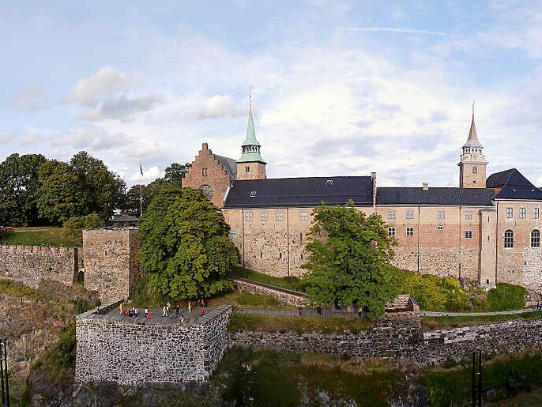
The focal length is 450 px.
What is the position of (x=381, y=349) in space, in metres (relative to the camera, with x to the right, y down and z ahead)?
(7.37, 9.79, 30.37)

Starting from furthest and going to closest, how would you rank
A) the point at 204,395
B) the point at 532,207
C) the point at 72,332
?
the point at 532,207, the point at 72,332, the point at 204,395

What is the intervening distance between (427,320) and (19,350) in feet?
105

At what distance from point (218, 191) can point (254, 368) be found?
23.1 meters

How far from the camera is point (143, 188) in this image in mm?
64302

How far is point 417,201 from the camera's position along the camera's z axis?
43868mm

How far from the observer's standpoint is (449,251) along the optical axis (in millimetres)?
43100

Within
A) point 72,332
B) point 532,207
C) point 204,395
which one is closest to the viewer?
point 204,395

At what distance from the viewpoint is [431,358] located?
3093 cm

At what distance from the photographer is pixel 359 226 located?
33413mm

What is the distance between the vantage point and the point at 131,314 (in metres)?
29.7

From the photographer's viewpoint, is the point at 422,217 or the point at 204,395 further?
the point at 422,217

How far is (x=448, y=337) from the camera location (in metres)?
31.4

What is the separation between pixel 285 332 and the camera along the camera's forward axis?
99.0 feet

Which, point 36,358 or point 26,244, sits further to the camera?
point 26,244

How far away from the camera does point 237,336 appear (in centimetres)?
3039

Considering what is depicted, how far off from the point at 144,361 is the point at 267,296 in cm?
1157

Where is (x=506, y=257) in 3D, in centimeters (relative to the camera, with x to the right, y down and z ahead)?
(2195, 503, 4269)

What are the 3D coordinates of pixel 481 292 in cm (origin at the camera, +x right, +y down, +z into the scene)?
(1892, 797, 4100)

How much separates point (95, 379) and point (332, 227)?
18971 mm

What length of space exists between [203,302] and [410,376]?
48.4ft

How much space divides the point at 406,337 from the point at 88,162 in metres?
40.5

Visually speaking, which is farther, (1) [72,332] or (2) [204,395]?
(1) [72,332]
